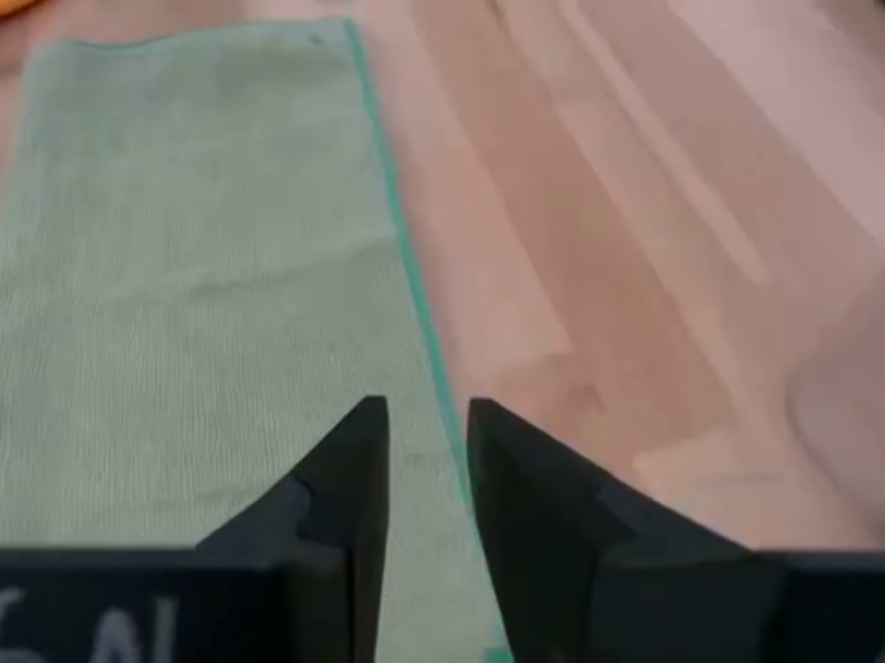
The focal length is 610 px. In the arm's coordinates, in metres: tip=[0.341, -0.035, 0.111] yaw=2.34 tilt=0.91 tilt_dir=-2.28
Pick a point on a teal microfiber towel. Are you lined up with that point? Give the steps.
Teal microfiber towel: pixel (201, 312)
Spot straight below the gripper: (444, 562)
Error right in the picture ≈ -0.103 m
Error up in the picture ≈ 0.108 m
Picture right, in the arm's axes = (cos(yaw), sin(yaw)) = (cos(2.34), sin(2.34)) = (-0.696, 0.718)
Picture up, in the arm's axes = (-sin(yaw), cos(yaw)) = (-0.718, -0.696)
Move = error right × picture right + error up × picture up = -0.103 × (-0.696, 0.718) + 0.108 × (-0.718, -0.696) = (-0.006, -0.149) m
Goal = tip + move = (0.341, -0.035) + (-0.006, -0.149) = (0.335, -0.184) m
Distance to move = √((-0.006)² + (-0.149)²) = 0.149 m
Lined up (within 0.02 m)? 0.149 ≥ 0.02, so no
